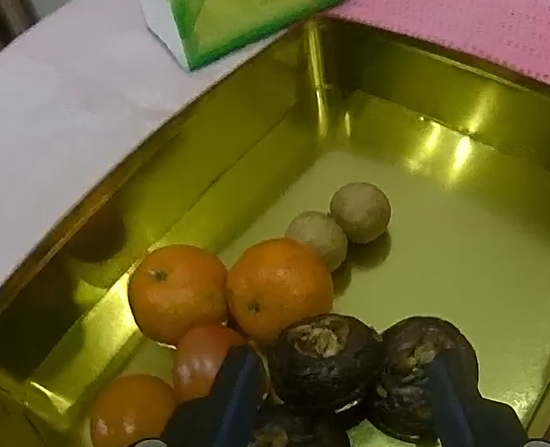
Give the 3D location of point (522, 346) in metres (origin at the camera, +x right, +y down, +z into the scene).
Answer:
(0.091, 0.047, 0.161)

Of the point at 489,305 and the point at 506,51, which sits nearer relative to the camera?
the point at 489,305

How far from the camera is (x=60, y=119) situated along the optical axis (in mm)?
312

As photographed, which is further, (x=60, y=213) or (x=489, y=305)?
(x=60, y=213)

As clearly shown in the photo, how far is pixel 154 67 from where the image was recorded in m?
0.32

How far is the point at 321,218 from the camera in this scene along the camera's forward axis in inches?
7.37

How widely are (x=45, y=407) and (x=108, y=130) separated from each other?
17.2 cm

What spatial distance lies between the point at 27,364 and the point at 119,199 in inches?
3.25

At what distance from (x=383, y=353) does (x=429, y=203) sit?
0.09 metres

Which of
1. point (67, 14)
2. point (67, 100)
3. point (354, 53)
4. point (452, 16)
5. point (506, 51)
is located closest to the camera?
point (354, 53)

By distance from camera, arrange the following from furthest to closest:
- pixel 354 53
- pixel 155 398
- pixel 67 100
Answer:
pixel 67 100 → pixel 354 53 → pixel 155 398

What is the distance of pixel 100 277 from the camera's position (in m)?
0.20

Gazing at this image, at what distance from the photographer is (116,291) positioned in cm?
21.0

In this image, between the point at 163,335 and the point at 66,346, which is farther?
the point at 66,346

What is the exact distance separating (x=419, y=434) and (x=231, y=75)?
167 millimetres

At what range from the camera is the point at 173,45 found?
314 millimetres

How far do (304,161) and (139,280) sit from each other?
0.10 metres

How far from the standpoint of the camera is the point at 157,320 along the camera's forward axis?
0.17 m

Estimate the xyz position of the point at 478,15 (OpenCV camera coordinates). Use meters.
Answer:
(0.139, -0.149, 0.299)

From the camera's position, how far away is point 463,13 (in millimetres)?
302

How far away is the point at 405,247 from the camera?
19.8cm

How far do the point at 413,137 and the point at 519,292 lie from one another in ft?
0.32

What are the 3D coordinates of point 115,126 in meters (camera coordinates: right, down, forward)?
(-0.101, -0.061, 0.290)
